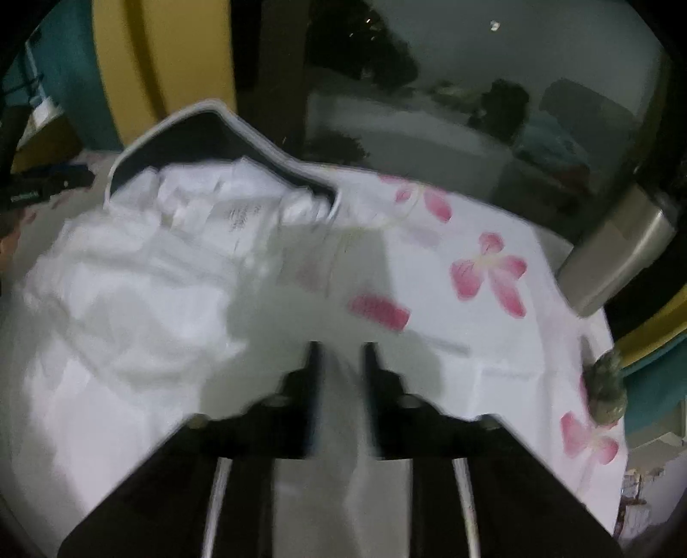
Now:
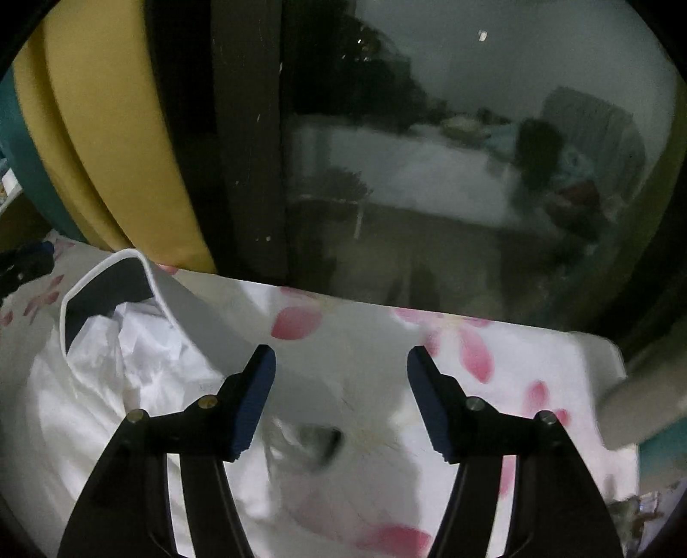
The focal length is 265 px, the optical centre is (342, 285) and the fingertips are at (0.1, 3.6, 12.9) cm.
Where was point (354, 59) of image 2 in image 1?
[363, 36]
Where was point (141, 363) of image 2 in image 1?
[178, 198]
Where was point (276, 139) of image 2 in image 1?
[300, 77]
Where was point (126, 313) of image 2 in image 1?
[170, 169]
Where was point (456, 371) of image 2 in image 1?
[421, 210]
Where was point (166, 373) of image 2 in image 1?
[200, 198]
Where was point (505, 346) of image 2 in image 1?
[463, 207]
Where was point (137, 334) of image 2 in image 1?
[178, 181]
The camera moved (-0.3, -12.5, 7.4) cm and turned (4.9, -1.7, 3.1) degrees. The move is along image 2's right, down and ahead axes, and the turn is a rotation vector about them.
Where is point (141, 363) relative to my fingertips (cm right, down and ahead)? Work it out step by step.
Same point in image 1: (178, 198)
Lens distortion: too large to triangulate
Depth by eye ≈ 16.2 cm
Right of the camera ≈ -16.4 cm
Down from the camera ≈ 6.4 cm
Offset = (right, down, depth) - fingertips = (-16.4, 6.4, 16.2) - (0.1, 3.6, 12.9) = (-16.5, 2.8, 3.3) cm
Between the fingers? no
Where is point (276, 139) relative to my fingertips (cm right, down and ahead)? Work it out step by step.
Same point in image 1: (300, 77)
Lens distortion: too large to triangulate
Depth by eye ≈ 20.2 cm
Right of the camera ≈ -5.8 cm
Down from the camera ≈ -12.8 cm
Offset = (right, down, depth) - fingertips = (-5.8, -12.8, 20.2) - (0.1, 3.6, 12.9) = (-5.9, -16.4, 7.3) cm
Between the fingers? no
